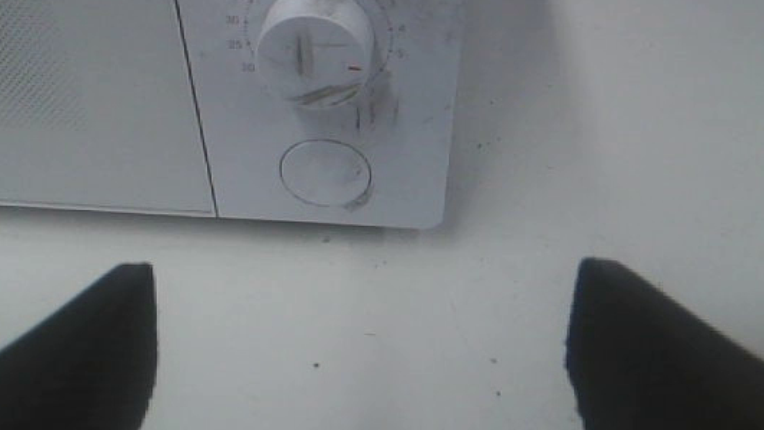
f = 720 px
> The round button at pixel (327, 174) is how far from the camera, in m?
0.28
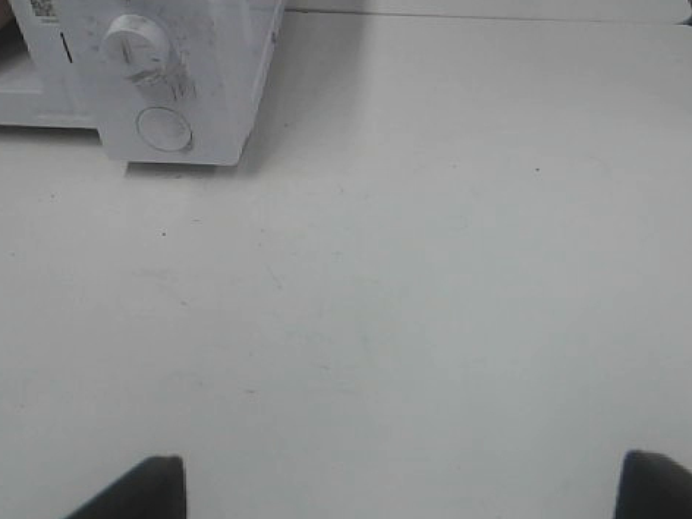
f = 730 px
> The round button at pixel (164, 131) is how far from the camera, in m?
0.50
